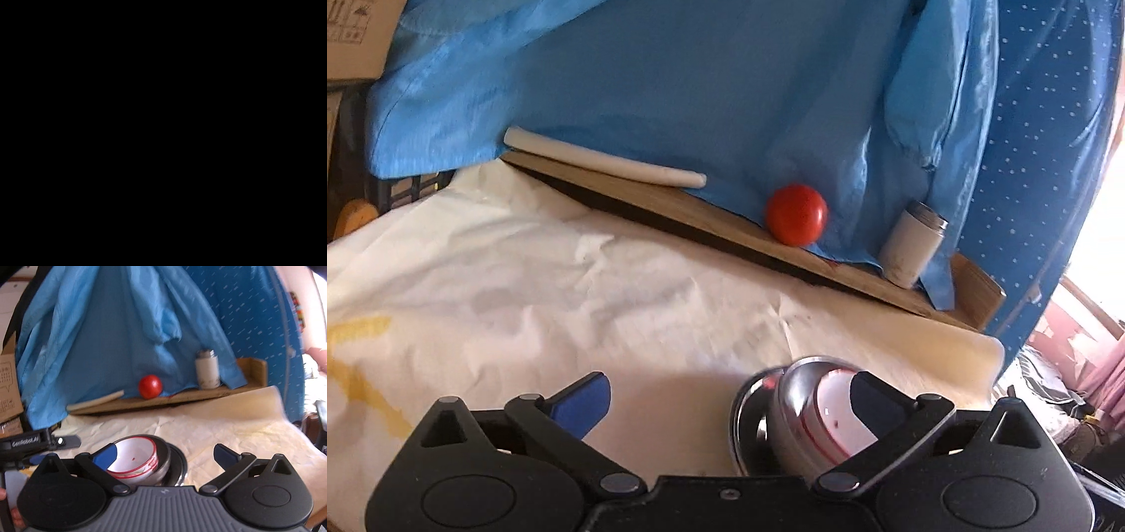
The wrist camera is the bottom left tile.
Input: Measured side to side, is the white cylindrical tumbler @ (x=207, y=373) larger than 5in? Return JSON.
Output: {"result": false}
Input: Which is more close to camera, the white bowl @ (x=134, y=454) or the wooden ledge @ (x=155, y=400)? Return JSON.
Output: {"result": "white bowl"}
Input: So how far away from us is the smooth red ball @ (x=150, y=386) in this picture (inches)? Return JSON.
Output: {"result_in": 16.7}
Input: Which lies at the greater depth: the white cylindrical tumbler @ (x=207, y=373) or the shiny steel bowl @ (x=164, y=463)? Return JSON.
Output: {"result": "white cylindrical tumbler"}
